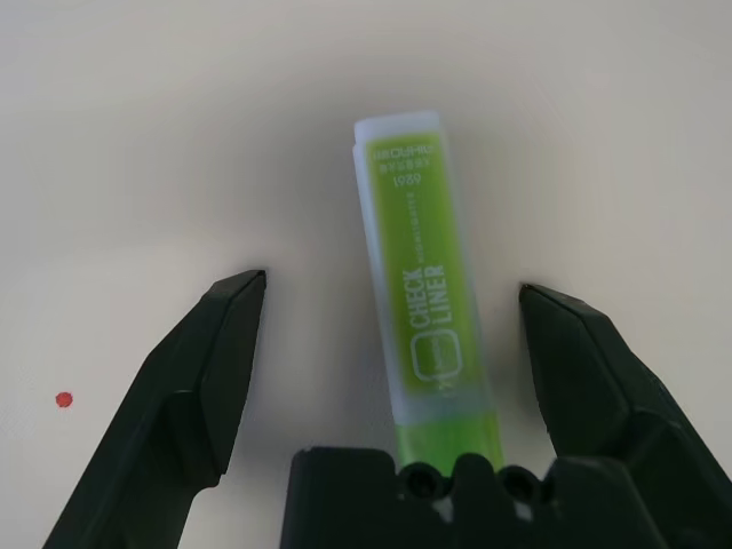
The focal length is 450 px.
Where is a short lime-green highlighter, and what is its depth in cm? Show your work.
Position in the image: (420, 320)
Opposite edges: (375, 301), (472, 287)
Apparent span = sqrt((472 - 375)^2 + (301 - 287)^2) = 98 px
True span ≈ 2.2 cm
Distance from the camera = focal length * true span / apparent span = 450 * 2.2 / 98 = 10.1 cm
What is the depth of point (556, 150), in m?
0.12
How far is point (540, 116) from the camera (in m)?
0.12
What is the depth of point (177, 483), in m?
0.08
